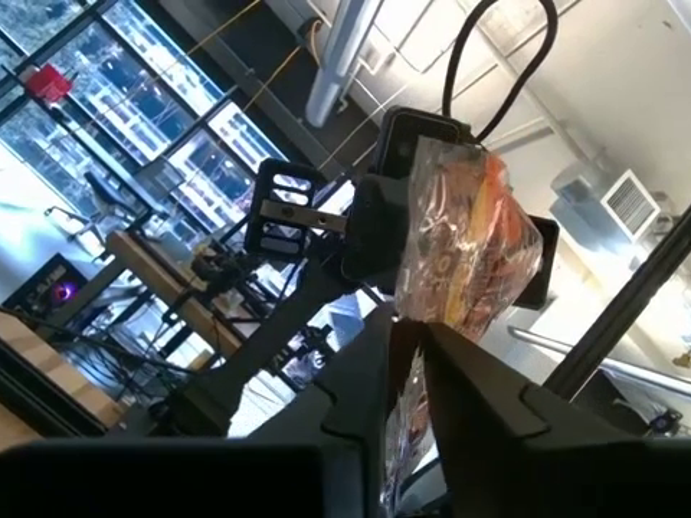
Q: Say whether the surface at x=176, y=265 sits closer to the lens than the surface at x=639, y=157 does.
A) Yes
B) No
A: A
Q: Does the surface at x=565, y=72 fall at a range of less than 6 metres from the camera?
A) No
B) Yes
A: B
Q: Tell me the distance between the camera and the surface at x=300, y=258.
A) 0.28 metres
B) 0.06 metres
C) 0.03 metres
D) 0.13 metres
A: A
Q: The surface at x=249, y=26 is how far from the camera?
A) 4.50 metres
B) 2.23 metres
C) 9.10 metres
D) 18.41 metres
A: A
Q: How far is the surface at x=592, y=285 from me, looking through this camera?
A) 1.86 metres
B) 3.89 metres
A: B
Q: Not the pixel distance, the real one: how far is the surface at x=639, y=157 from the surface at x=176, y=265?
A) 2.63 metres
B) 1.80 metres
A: A
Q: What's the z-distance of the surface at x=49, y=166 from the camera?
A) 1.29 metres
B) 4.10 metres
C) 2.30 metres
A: B
